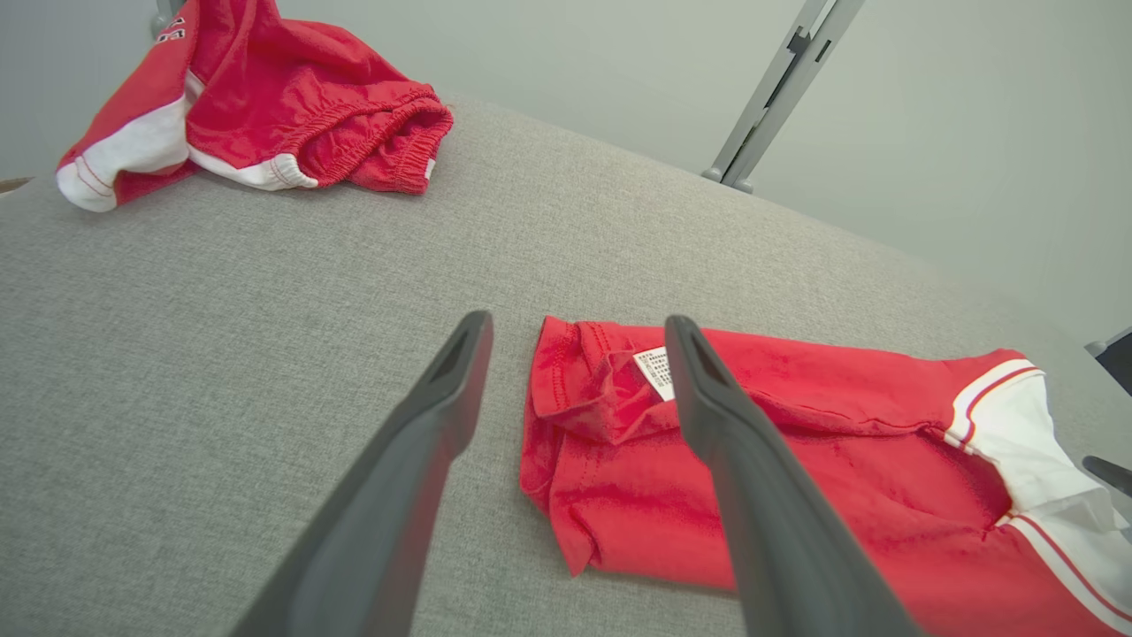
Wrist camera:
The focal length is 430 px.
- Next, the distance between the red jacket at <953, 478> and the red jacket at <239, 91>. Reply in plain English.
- About 20.8 inches apart.
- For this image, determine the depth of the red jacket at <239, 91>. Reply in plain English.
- Roughly 10.7 inches.
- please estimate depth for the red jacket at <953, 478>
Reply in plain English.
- I'd estimate 10.5 inches.
